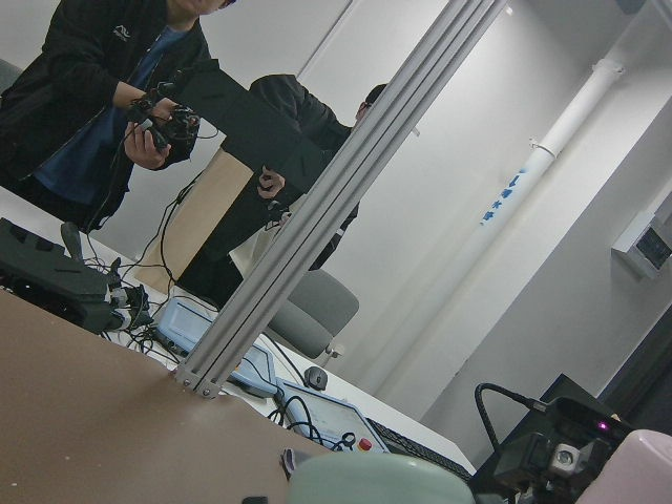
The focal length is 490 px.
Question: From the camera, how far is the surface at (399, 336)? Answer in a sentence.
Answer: In this image, the depth of the surface at (399, 336) is roughly 2.72 m.

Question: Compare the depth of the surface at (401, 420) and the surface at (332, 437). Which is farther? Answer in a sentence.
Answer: Out of the surface at (401, 420) and the surface at (332, 437), the one further from the camera is the surface at (401, 420).

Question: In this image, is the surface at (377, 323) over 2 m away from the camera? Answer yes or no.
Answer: yes

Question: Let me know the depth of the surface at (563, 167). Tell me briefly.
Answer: The surface at (563, 167) sits 2.57 m from the camera.

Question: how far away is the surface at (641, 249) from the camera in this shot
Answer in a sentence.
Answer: Measured from the camera, the surface at (641, 249) is 2.46 m away.

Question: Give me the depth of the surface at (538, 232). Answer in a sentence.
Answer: The z-distance from the camera to the surface at (538, 232) is 2.48 m.

